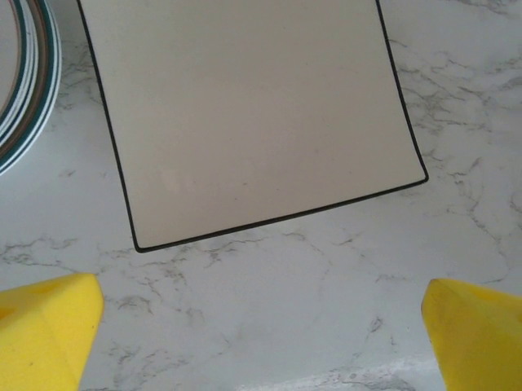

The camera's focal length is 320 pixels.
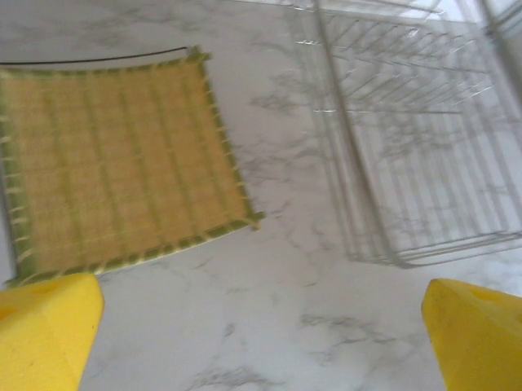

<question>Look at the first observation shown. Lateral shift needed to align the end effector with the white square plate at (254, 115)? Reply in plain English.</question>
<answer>Measured sideways from the fingers, the position of the white square plate at (254, 115) is 1 cm to the left.</answer>
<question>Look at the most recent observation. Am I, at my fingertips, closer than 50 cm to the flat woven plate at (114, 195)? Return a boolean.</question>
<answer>True</answer>
